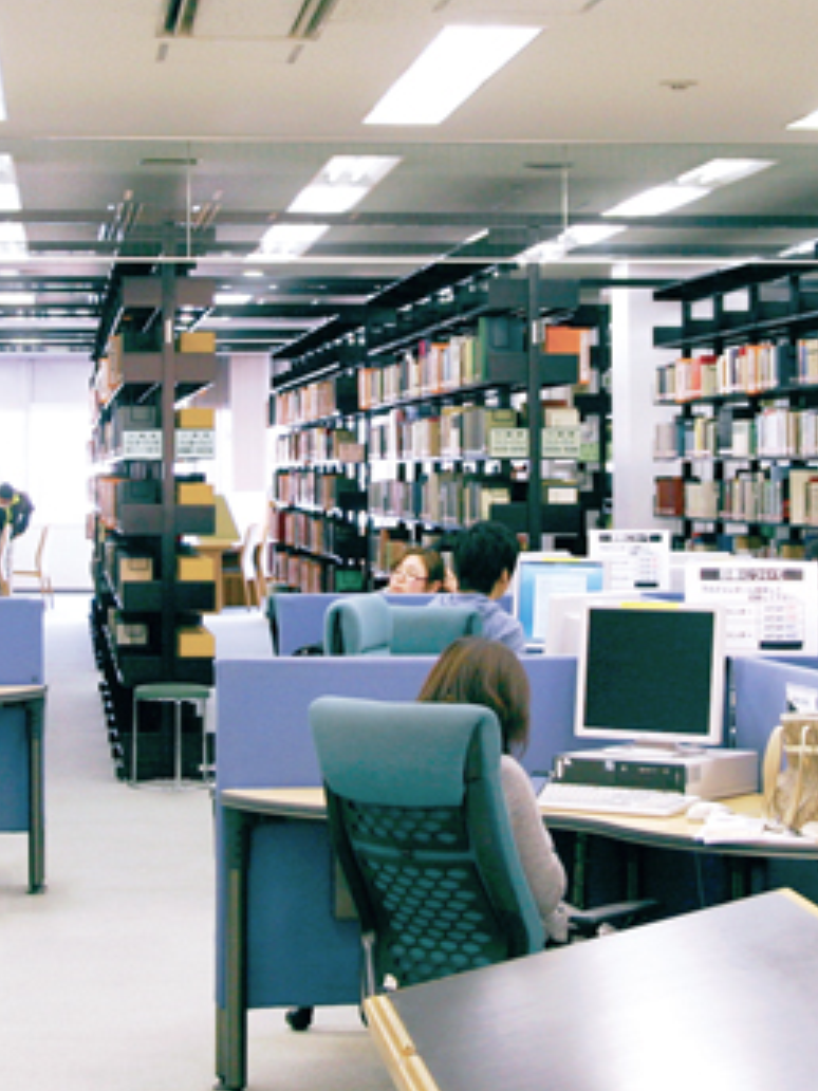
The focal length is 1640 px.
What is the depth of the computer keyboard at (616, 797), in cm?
388.5
